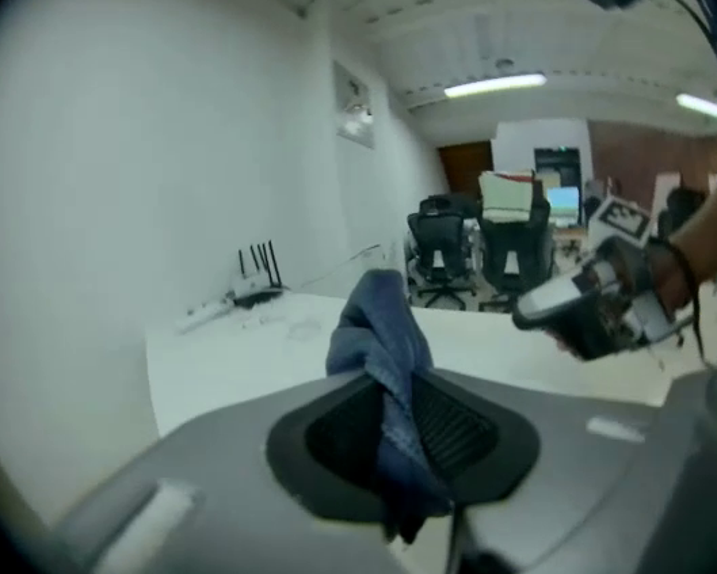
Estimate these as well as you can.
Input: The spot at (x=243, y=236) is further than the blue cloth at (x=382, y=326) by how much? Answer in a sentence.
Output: Along the optical axis, the spot at (x=243, y=236) is offset behind the blue cloth at (x=382, y=326) by 81.4 cm.
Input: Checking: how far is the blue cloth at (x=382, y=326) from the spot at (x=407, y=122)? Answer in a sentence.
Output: The spot at (x=407, y=122) lies at a distance from the blue cloth at (x=382, y=326) of about 345.6 cm.
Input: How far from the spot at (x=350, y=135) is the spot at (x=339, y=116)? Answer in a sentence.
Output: The estimated distance from the spot at (x=350, y=135) to the spot at (x=339, y=116) is 14.7 cm.
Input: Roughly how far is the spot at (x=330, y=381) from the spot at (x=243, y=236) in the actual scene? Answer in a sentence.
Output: The vector from the spot at (x=330, y=381) to the spot at (x=243, y=236) has a length of 103.2 cm.
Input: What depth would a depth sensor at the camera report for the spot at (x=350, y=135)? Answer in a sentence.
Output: Measured from the camera, the spot at (x=350, y=135) is 116.0 cm away.
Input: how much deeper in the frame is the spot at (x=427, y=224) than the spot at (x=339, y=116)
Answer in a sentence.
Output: The depth offset of the spot at (x=427, y=224) relative to the spot at (x=339, y=116) is 57.2 cm.
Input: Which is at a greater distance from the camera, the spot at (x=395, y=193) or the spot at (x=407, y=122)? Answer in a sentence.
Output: Of the two, the spot at (x=395, y=193) and the spot at (x=407, y=122), the farther is the spot at (x=407, y=122).
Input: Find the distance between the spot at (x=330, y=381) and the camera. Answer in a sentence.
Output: The estimated depth of the spot at (x=330, y=381) from the camera is 9.4 cm.
